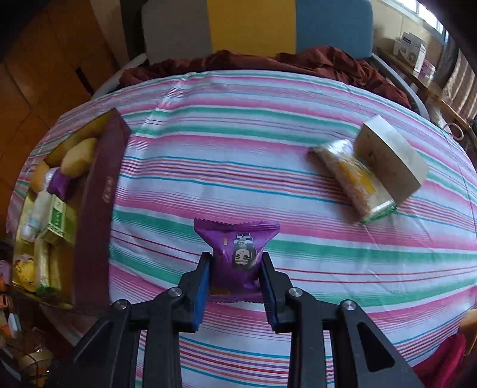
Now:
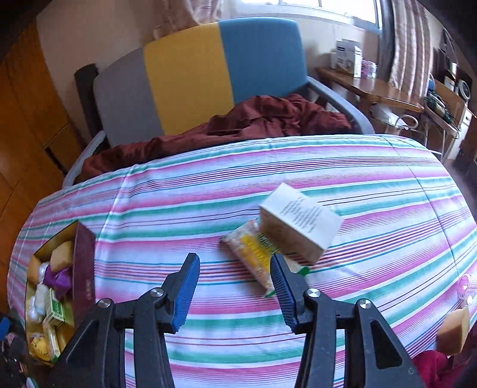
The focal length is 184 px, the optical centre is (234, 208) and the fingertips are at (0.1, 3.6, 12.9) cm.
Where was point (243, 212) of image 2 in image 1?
[329, 132]
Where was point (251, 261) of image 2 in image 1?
[350, 178]
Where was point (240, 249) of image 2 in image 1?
[338, 162]
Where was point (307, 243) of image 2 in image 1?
[406, 174]
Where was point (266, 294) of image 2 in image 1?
[362, 219]
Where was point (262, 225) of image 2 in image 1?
[356, 147]
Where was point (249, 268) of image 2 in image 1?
[344, 187]
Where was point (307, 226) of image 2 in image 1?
[406, 159]
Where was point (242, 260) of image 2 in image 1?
[336, 176]
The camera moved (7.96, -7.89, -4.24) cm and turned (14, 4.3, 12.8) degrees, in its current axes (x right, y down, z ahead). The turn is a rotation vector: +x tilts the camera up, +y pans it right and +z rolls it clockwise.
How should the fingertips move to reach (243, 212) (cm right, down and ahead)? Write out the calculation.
Match in image 1: (329, 132)
Lens distortion: too large to triangulate
Depth by eye ≈ 28.2 cm
Right of the camera = (x − centre x) × depth / focal length = (243 − 234) × 28.2 / 184 = 1.4 cm
Down from the camera = (y − centre y) × depth / focal length = (212 − 208) × 28.2 / 184 = 0.6 cm
From the fingertips = (right, down, depth) − fingertips = (1.4, 0.6, 28.2) − (0.1, 3.6, 12.9) = (1.3, -3.0, 15.3) cm
Would the fingertips close on that exact spot? no
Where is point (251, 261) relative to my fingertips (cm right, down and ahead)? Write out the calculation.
Match in image 1: (350, 178)
Lens distortion: too large to triangulate
Depth by eye ≈ 21.5 cm
Right of the camera ≈ 2.0 cm
Down from the camera ≈ 6.5 cm
From the fingertips = (right, down, depth) − fingertips = (2.0, 6.5, 21.5) − (0.1, 3.6, 12.9) = (1.9, 2.9, 8.6) cm
Would the fingertips close on that exact spot? no
